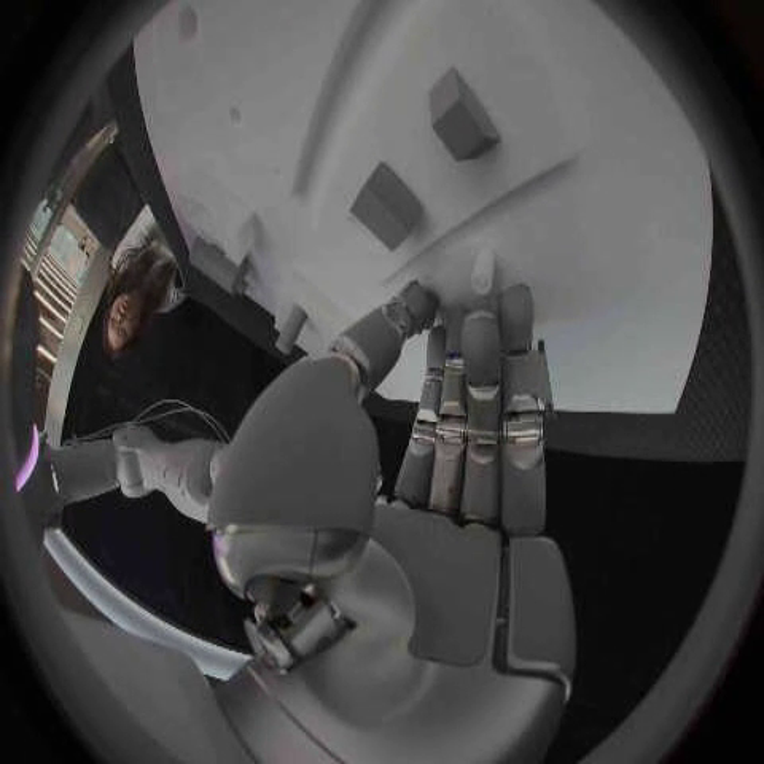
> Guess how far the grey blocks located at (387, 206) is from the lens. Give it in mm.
About 64 mm.
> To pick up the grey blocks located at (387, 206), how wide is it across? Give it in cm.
About 2.2 cm.
